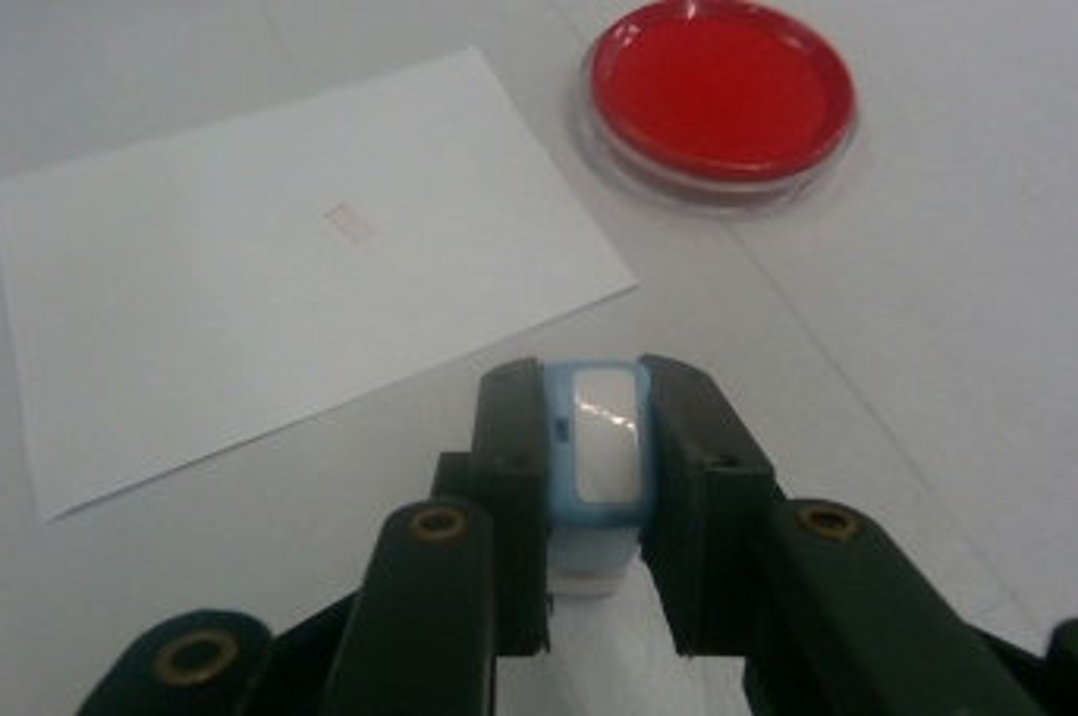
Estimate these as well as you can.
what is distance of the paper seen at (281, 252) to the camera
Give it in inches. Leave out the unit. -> 7.1
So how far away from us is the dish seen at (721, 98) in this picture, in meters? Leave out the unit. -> 0.195
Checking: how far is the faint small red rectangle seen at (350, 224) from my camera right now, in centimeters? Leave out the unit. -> 18.6
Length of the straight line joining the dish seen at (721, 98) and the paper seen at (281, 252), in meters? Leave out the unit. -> 0.131
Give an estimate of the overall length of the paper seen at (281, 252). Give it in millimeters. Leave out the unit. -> 147
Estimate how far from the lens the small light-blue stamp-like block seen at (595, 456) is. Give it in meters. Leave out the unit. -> 0.090
